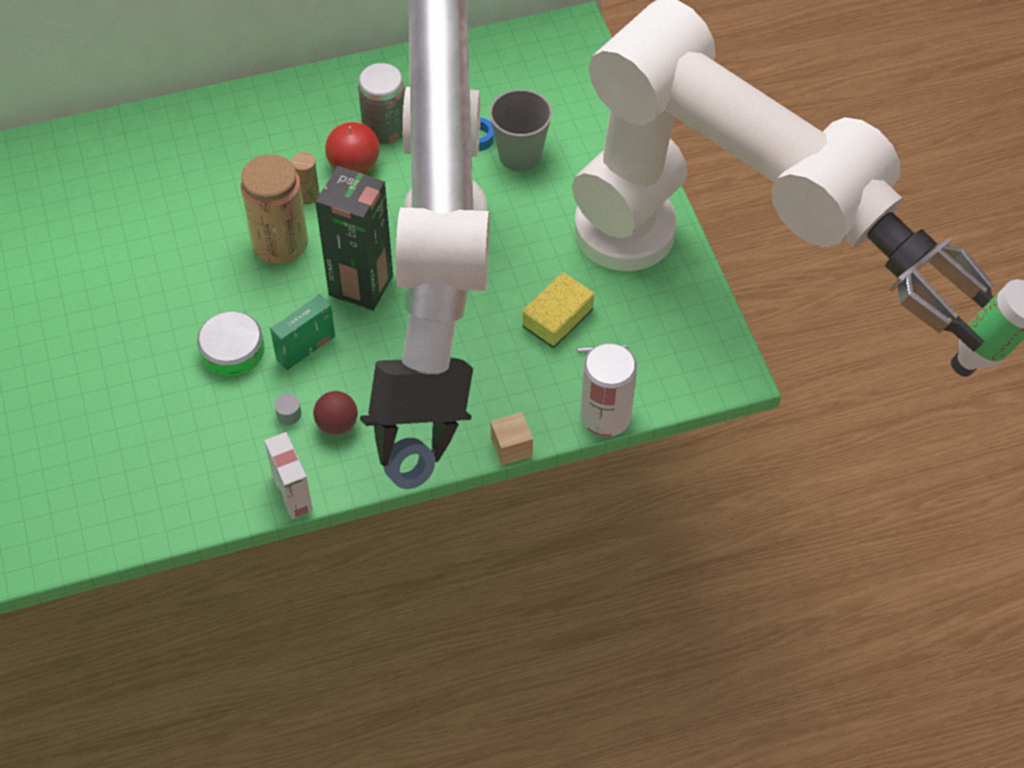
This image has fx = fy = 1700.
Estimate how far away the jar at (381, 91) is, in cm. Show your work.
Physical size ~ 11.5 cm
Edges: (381, 63), (381, 143)
Size in the image = 143 - 63 = 80 px
Depth = focal length * physical size / size in the image = 1700 * 11.5 / 80 = 244.4 cm
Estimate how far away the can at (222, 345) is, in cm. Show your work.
Physical size ~ 8.3 cm
Edges: (199, 351), (262, 336)
Size in the image = sqrt((262 - 199)**2 + (351 - 336)**2) = 65 px
Depth = focal length * physical size / size in the image = 1700 * 8.3 / 65 = 217.1 cm
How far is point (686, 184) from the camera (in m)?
3.252
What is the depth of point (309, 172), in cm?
232.8
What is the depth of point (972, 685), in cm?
269.1
